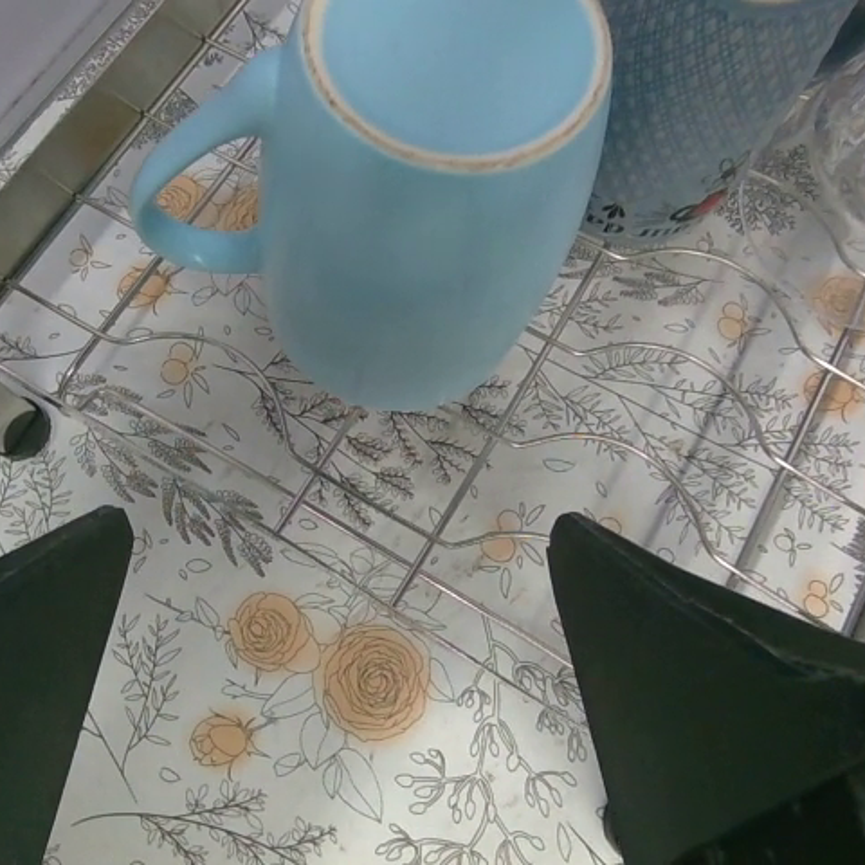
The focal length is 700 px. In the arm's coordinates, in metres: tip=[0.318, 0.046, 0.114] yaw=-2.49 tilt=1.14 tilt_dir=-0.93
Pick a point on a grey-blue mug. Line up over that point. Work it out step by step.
Grey-blue mug: pixel (710, 72)
Going straight down, the gripper lands at: (328, 571)
Gap right in the picture ≈ 0.090 m
Gap up in the picture ≈ 0.108 m
Picture right, in the arm's axes = (cos(yaw), sin(yaw)) = (cos(-2.49), sin(-2.49)) = (-0.795, -0.606)
Picture up, in the arm's axes = (-sin(yaw), cos(yaw)) = (0.606, -0.795)
Move = gap right × picture right + gap up × picture up = 0.090 × (-0.795, -0.606) + 0.108 × (0.606, -0.795) = (-0.006, -0.140) m
New position = tip + move = (0.318, 0.046) + (-0.006, -0.140) = (0.312, -0.094) m
Length of the move = √((-0.006)² + (-0.140)²) = 0.140 m
Already lined up (within 0.02 m)? 0.140 ≥ 0.02, so no
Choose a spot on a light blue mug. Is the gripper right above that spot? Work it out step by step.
Light blue mug: pixel (429, 130)
Going straight down, the gripper lands at: (328, 571)
Gap right in the picture ≈ 0.017 m
Gap up in the picture ≈ 0.061 m
Picture right, in the arm's axes = (cos(yaw), sin(yaw)) = (cos(-2.49), sin(-2.49)) = (-0.795, -0.606)
Picture up, in the arm's axes = (-sin(yaw), cos(yaw)) = (0.606, -0.795)
Move = gap right × picture right + gap up × picture up = 0.017 × (-0.795, -0.606) + 0.061 × (0.606, -0.795) = (0.023, -0.059) m
New position = tip + move = (0.318, 0.046) + (0.023, -0.059) = (0.341, -0.013) m
Length of the move = √(0.023² + (-0.059)²) = 0.063 m
Lined up (within 0.02 m)? 0.063 ≥ 0.02, so no
